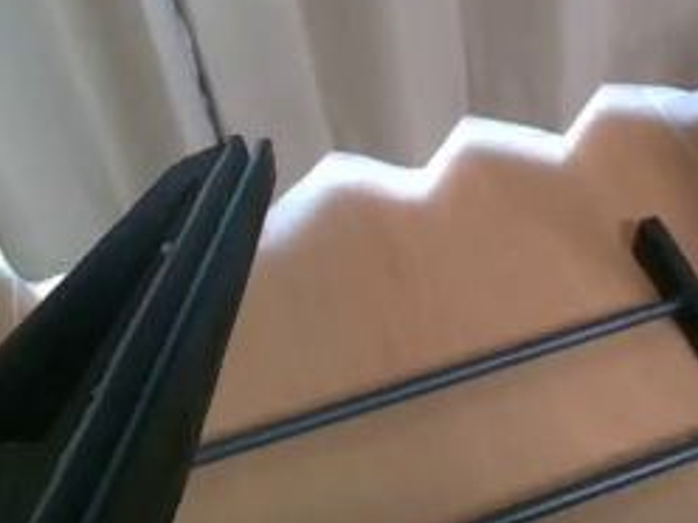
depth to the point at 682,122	1.199 meters
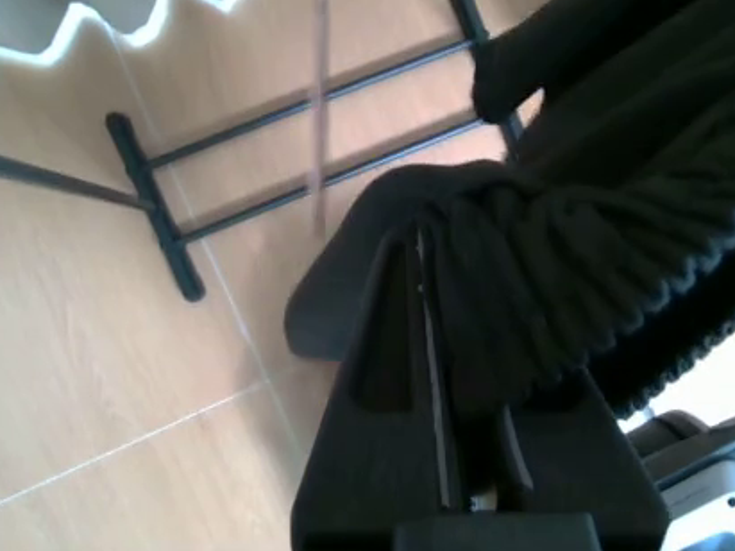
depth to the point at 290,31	1.220 meters
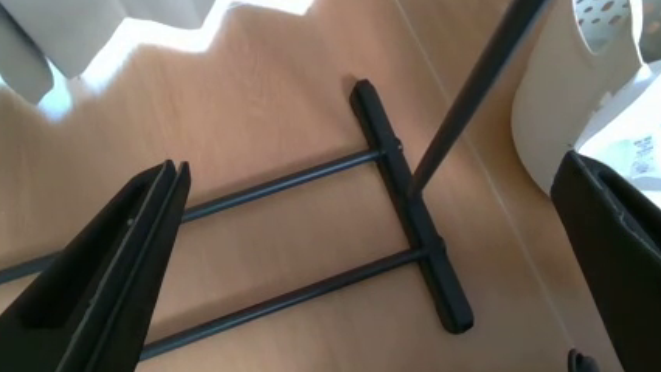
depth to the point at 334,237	0.757 meters
